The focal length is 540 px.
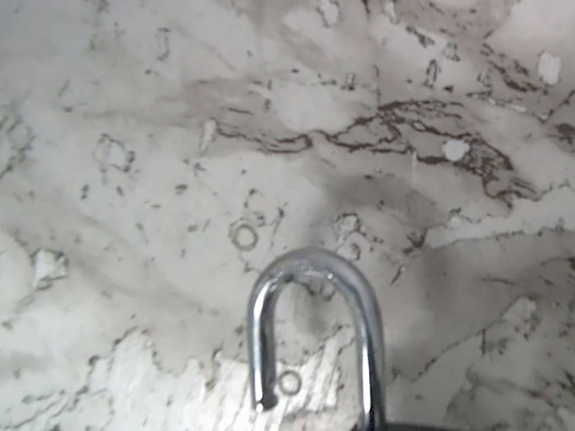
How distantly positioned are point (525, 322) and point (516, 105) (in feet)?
0.14

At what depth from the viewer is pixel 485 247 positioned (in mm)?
102

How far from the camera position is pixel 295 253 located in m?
0.11

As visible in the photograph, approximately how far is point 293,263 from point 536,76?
0.195ft

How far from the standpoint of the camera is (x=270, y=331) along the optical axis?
117 millimetres

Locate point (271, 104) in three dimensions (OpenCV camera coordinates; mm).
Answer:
(-2, -22, 116)

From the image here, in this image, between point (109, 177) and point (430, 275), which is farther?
point (109, 177)

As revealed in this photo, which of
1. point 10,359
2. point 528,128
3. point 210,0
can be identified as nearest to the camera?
point 528,128

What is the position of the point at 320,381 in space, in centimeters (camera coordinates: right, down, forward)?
(0.8, 3.3, 11.8)

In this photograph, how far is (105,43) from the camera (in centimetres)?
12.8

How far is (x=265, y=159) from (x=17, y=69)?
0.190 ft

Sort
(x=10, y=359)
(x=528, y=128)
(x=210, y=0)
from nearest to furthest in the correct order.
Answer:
(x=528, y=128)
(x=210, y=0)
(x=10, y=359)

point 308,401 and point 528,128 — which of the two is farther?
point 308,401

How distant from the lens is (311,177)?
0.11m

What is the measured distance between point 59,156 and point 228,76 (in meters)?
0.04

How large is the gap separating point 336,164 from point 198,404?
2.30 inches

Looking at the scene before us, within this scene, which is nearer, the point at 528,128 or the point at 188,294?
the point at 528,128

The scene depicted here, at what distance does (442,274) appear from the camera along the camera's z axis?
106 millimetres

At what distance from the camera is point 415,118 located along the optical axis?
104 mm

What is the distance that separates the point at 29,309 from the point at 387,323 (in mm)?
81

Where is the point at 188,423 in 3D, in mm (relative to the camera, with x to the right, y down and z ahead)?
(-19, 42, 131)

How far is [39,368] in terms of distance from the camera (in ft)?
0.47

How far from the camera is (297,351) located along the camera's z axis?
0.393ft
